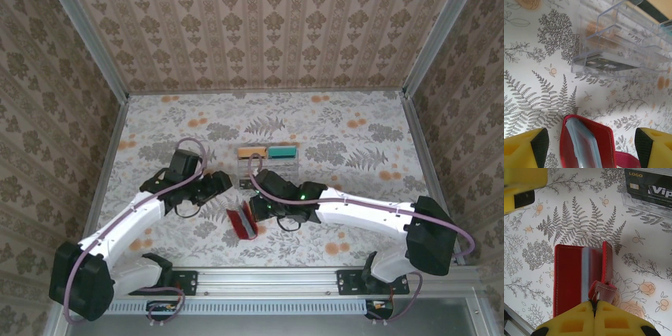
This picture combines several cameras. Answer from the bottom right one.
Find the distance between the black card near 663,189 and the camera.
Depth: 15.9 cm.
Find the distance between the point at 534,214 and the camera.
Depth: 27.6 cm.
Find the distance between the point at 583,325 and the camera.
Depth: 6.4 cm.
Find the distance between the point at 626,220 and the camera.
Depth: 20.8 cm.
